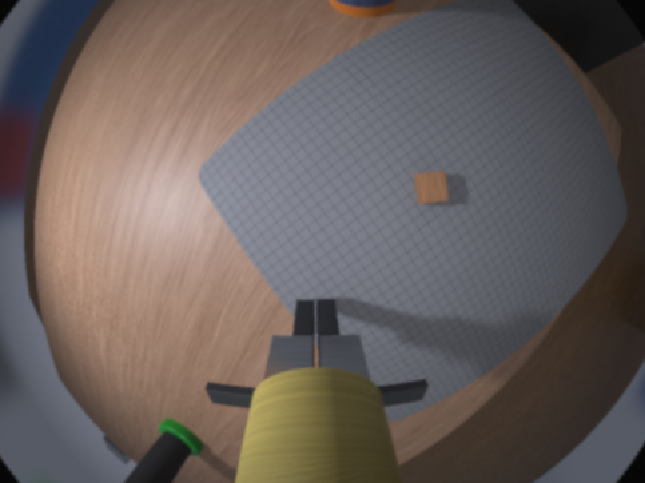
Prompt: How distant is the block at (432,187) from the spot at pixel (427,3), in centimetres?
Response: 20.4 cm

Prompt: Nearer to camera: the block at (432,187), or the spot at pixel (241,275)?
Response: The block at (432,187)

Prompt: At what distance from the camera does the spot at pixel (281,267) appear, in centimetres?
Response: 19.5 cm

Prompt: is the spot at pixel (178,336) behind the spot at pixel (427,3) depth-wise
Return a boolean.
Response: True

Prompt: Estimate the distance from the camera to the spot at pixel (100,99). Give it in centimetres.
Response: 20.2 cm

Prompt: In this picture, how far from the camera is the spot at pixel (146,224), in centimetres?
Response: 21.4 cm

Prompt: Please tell me the depth of the spot at pixel (262,322) as seen from the camera. Give it in centimetres.
Response: 20.9 cm

